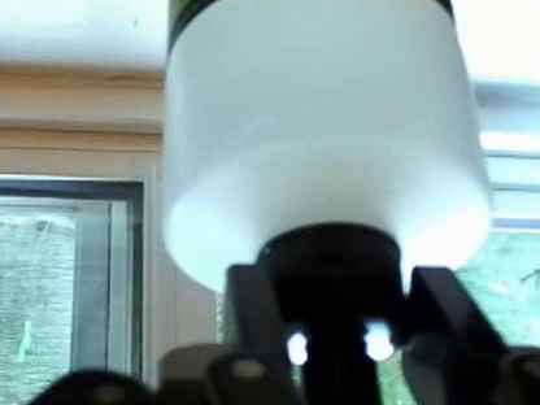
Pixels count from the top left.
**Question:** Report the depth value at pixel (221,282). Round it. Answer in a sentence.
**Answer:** The range from the camera to pixel (221,282) is 18cm.

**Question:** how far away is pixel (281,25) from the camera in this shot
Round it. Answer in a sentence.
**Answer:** Measured from the camera, pixel (281,25) is 18cm away.

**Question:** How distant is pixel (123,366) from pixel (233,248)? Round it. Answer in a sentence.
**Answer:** From pixel (233,248) to pixel (123,366) it is 29cm.

